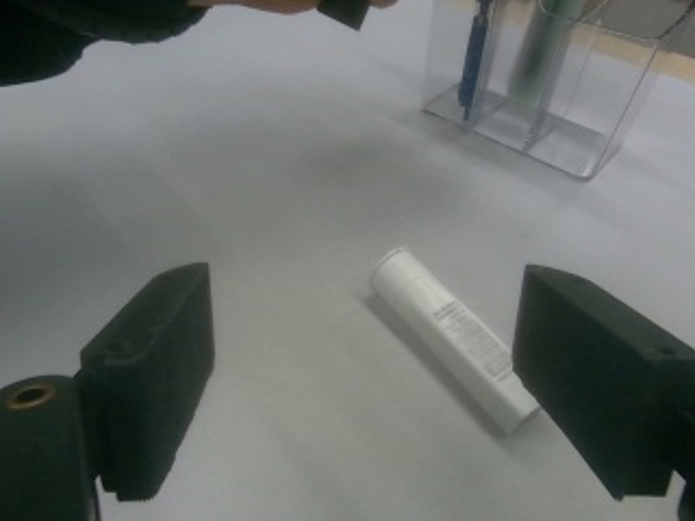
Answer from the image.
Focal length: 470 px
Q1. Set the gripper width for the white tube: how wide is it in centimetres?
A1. 2.3

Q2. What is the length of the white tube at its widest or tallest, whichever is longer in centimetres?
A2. 8.7

